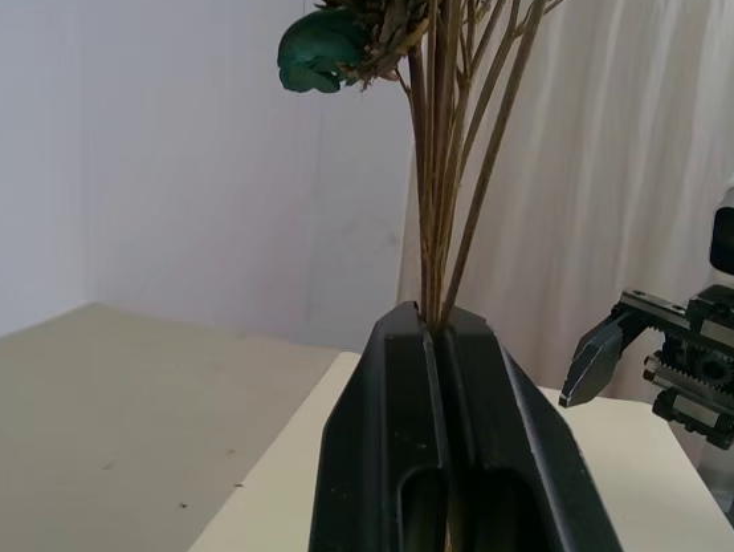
(1) Check which of the surface at <571, 224> and the teal ornament @ <322, 49> is farther from the camera.
Solution: surface at <571, 224>
(2) depth from camera for the surface at <555, 212>
Measure in centimeters.
Solution: 119.5
(3) What's the z-distance of the surface at <732, 64> from the camera? Measure in centimeters.
Solution: 105.0
(4) distance from camera to the surface at <106, 461>? Measure in centimeters.
Solution: 44.3
